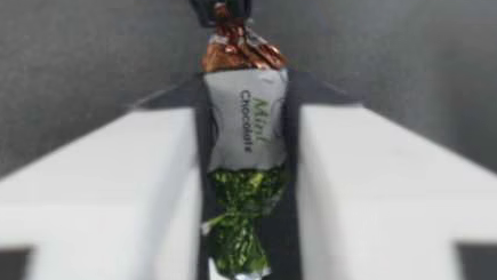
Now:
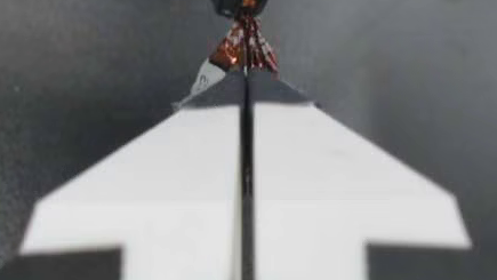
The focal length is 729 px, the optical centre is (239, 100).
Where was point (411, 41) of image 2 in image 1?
[471, 9]
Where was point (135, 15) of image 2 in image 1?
[191, 27]
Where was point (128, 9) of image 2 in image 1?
[183, 23]
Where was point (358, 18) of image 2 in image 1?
out of view
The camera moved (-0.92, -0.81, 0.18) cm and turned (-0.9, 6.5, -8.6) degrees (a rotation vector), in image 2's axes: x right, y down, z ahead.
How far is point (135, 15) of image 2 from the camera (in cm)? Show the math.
Match in image 1: (191, 27)
Lens distortion: small
With the camera's turn undone = (191, 27) rotated by (0.9, -6.5, 8.6) degrees = (120, 2)
Shift in x = 120 − 135 = -15 px
Pixels from centre = 120 − 239 = -119 px
Depth = (focal length × move right − pixels from centre × move ahead) / shift = (729 × (-0.92) − (-119) × 0.18) / (-15) = (-670.68 − (-21.42)) / (-15) = -649.26 / (-15) = 43.3 cm
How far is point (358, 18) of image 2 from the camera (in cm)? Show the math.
Match in image 1: out of view, so can't triangulate
Estimated depth ≈ 45.2 cm
